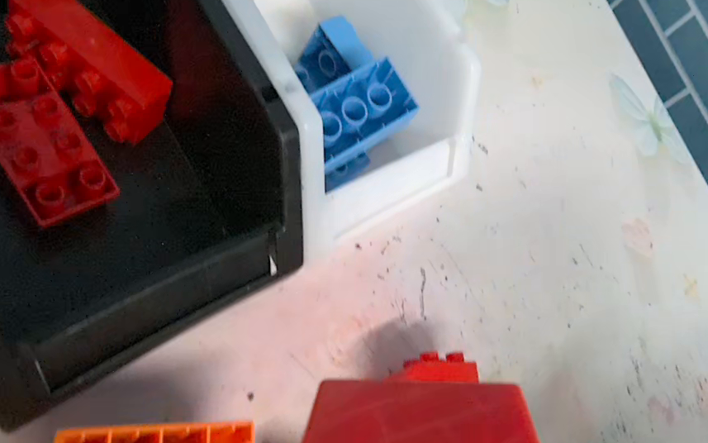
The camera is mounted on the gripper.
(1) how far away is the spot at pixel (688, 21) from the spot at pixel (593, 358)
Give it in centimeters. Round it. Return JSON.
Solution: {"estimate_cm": 39}
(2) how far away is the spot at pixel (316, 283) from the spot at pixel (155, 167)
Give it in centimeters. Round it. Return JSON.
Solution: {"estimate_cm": 9}
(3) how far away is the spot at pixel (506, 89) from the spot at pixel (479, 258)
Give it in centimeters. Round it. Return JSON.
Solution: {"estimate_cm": 14}
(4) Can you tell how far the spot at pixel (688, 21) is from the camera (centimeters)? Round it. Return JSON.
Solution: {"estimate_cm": 55}
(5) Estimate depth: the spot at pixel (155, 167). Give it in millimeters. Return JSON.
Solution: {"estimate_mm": 271}
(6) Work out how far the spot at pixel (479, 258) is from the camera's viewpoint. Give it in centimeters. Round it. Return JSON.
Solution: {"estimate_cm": 34}
